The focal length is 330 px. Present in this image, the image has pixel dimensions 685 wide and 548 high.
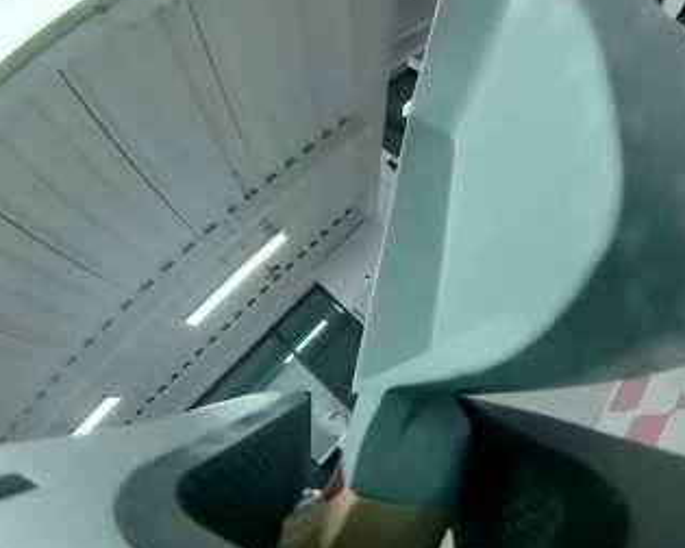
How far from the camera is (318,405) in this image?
4247mm

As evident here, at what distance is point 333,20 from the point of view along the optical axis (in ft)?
6.577

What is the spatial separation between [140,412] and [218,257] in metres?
2.703

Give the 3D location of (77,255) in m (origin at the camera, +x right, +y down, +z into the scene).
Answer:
(-1.737, -0.085, 1.899)

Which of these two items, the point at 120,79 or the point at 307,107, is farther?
the point at 307,107

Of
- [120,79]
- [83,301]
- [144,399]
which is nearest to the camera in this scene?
[120,79]

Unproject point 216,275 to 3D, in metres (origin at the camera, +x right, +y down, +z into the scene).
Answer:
(-1.233, 0.022, 3.188)

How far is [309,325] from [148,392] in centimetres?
223.4

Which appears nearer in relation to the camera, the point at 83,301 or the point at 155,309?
the point at 83,301

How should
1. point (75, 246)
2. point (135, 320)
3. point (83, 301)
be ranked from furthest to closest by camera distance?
point (135, 320) > point (83, 301) > point (75, 246)

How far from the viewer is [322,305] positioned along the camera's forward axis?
4.561 m

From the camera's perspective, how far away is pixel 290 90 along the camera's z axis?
2.260 meters

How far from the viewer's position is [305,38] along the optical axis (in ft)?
6.509

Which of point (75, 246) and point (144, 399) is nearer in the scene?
point (75, 246)

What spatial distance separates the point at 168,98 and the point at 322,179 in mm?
1876

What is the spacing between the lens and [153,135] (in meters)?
1.755

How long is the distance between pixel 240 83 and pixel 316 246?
8.290 feet

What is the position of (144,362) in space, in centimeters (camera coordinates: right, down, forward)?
(-212.1, 96.4, 332.3)

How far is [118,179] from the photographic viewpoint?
1781mm

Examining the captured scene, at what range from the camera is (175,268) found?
105.42 inches

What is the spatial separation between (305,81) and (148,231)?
161.4 centimetres

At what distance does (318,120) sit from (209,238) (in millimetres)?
1382

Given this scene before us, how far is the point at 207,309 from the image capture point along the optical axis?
2.809 m
